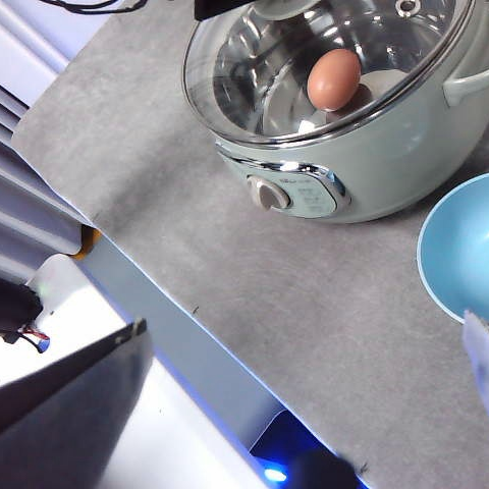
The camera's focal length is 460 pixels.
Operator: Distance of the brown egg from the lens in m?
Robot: 0.393 meters.
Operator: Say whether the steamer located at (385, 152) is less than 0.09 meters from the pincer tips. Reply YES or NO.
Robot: NO.
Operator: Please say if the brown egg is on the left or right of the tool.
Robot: Right.
